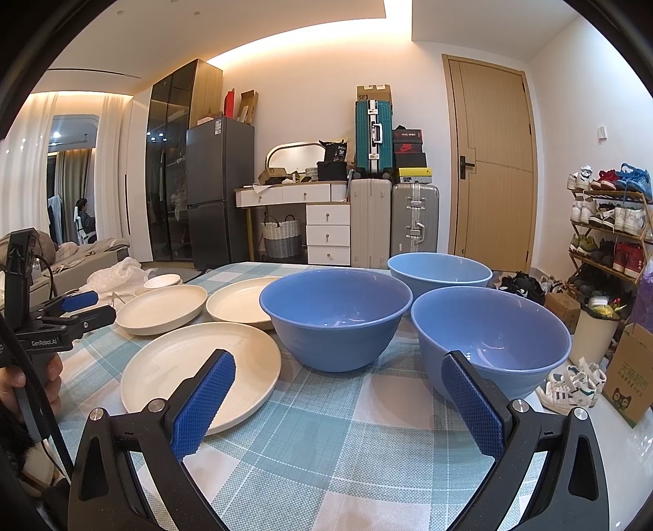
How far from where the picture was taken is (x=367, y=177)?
1.95 m

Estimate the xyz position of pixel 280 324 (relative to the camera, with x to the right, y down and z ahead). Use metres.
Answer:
(-0.056, 0.043, 0.239)

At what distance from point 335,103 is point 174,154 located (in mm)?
1964

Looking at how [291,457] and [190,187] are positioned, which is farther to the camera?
[190,187]

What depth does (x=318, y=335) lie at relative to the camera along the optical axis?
0.23 meters

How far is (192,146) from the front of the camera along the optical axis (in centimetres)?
203.4

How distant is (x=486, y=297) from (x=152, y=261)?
12.381 ft

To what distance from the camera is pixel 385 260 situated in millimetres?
2089

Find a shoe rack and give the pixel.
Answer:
[608,228]

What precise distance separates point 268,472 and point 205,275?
0.67 m

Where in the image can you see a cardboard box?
(629,376)

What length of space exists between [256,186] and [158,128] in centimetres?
195.8

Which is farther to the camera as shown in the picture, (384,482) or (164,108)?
(164,108)

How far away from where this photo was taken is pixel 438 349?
18.4cm

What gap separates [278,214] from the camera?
2413 mm

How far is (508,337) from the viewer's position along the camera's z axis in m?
0.26

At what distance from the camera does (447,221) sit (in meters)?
2.30

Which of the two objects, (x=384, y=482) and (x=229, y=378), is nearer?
(x=229, y=378)

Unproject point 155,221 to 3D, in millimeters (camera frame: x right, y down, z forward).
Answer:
(-2458, -802, 2643)
